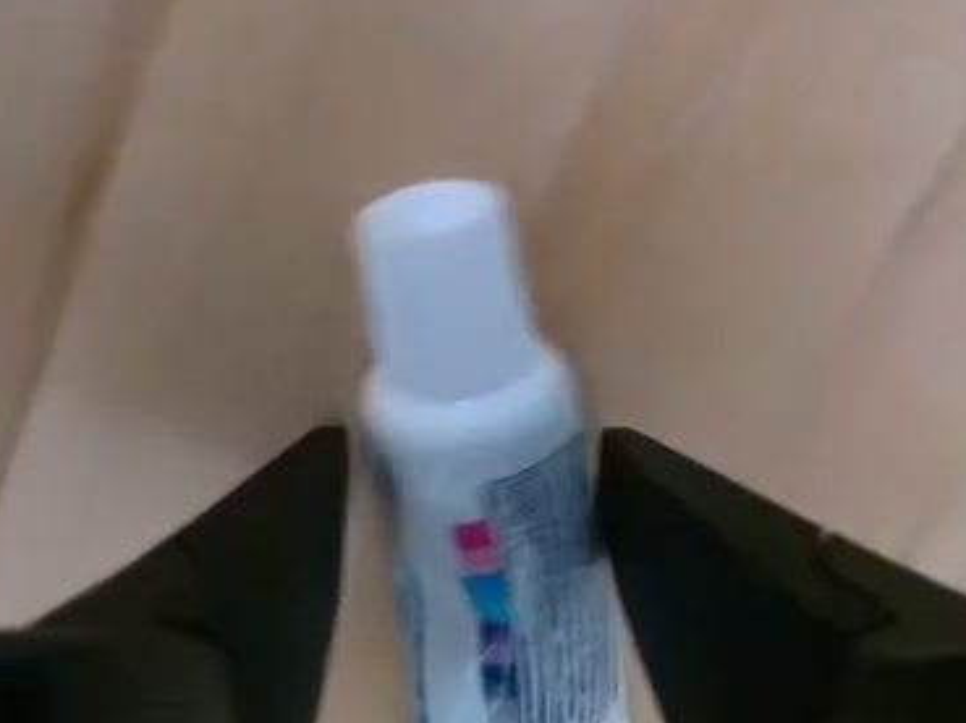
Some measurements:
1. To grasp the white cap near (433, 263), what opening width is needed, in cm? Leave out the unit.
1.7
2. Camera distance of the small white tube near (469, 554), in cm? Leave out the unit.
9.4
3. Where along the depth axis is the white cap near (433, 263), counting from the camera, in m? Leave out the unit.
0.087
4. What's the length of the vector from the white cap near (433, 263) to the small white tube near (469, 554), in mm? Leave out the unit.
33
